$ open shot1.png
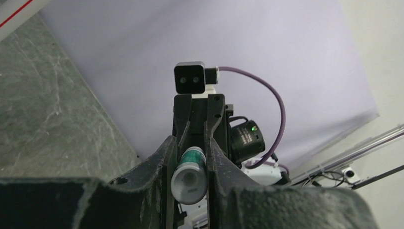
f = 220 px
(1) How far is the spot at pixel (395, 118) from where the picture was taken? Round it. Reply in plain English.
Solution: Around 86 centimeters.
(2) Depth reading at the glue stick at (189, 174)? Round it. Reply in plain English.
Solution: Close to 11 centimeters.
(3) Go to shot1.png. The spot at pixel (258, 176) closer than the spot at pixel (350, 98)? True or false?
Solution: True.
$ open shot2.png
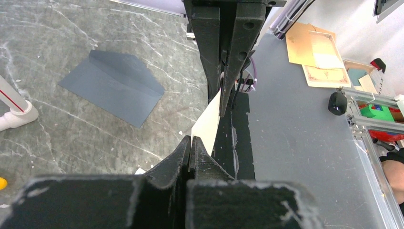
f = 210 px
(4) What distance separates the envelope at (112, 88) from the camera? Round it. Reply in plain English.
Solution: It's 52 centimeters away.
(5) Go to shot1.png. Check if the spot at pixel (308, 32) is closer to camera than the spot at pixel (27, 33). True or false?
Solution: False.
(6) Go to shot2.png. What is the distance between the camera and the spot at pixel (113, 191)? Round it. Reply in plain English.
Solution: I'd estimate 3 centimeters.
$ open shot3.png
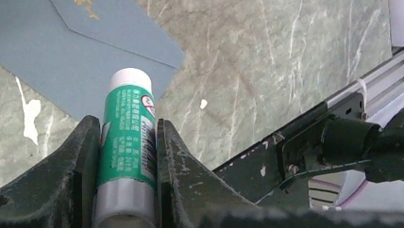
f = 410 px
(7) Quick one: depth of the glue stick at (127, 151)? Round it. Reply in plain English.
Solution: Maybe 13 centimeters.
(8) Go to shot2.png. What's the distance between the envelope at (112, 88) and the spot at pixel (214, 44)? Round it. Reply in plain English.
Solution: About 41 centimeters apart.
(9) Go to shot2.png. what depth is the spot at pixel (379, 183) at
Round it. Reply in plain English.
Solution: Estimated at 62 centimeters.
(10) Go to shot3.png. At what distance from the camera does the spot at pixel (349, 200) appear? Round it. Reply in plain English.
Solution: Depth: 65 centimeters.
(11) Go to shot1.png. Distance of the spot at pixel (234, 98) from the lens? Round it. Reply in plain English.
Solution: Approximately 79 centimeters.
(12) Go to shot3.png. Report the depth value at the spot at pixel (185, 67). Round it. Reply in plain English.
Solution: 39 centimeters from the camera.
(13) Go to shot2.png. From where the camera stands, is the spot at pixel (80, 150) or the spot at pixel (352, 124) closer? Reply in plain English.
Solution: The spot at pixel (80, 150) is closest.
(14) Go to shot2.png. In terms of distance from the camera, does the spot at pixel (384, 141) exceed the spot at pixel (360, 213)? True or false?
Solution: True.
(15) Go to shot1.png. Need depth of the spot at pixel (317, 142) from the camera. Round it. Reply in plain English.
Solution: The depth is 86 centimeters.
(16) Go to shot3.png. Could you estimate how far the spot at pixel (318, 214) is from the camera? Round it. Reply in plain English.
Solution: 4 centimeters from the camera.
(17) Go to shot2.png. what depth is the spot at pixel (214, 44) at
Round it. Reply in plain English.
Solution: 18 centimeters or so.
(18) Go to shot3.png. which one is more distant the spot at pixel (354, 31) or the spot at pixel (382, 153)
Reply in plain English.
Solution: That's the spot at pixel (354, 31).
